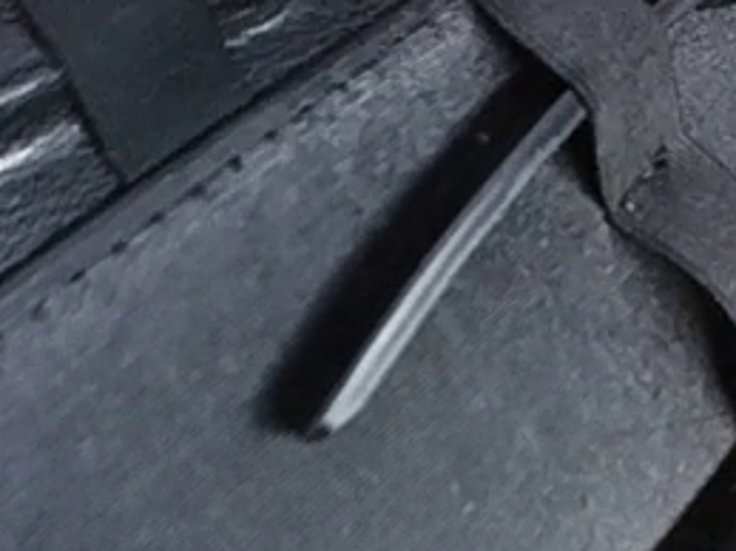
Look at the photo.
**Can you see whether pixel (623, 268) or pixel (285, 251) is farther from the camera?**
pixel (623, 268)

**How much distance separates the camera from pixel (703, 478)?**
13 centimeters

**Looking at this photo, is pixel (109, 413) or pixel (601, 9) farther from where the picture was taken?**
pixel (601, 9)

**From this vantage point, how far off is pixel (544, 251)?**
12 centimeters

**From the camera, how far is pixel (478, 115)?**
12 centimeters

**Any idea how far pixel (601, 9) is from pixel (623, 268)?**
3 centimeters

